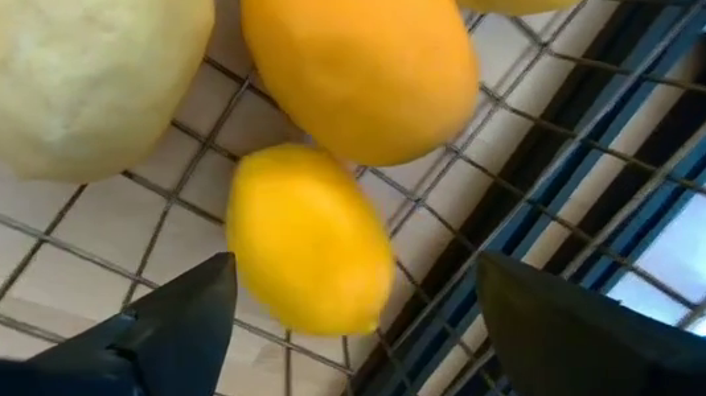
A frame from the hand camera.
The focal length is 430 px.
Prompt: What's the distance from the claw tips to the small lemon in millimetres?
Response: Around 21 millimetres.

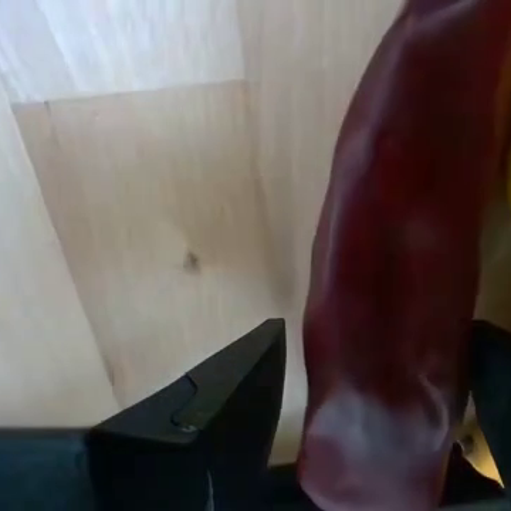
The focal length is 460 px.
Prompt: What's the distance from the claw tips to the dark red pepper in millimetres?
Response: Around 32 millimetres.

